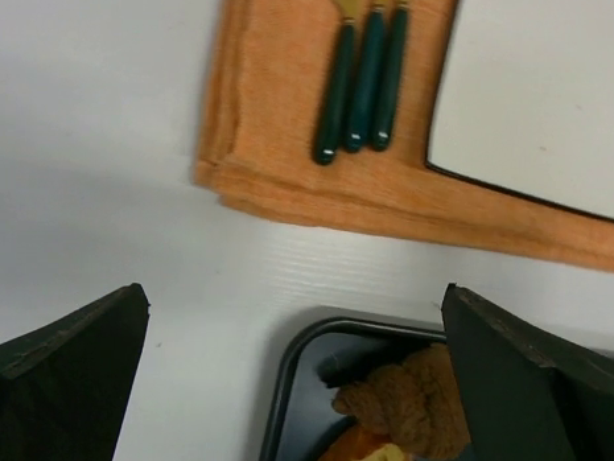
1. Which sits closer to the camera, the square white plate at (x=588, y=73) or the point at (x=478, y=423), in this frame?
The point at (x=478, y=423) is in front.
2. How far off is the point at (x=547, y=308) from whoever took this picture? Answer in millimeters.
Around 366 millimeters.
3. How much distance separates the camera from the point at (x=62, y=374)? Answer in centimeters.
It's about 10.2 centimeters away.
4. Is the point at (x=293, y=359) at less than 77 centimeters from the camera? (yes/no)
Yes
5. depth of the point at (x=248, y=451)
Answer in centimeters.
I'd say 33.8 centimeters.
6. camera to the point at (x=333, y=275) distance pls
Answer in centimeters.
Around 33.1 centimeters.
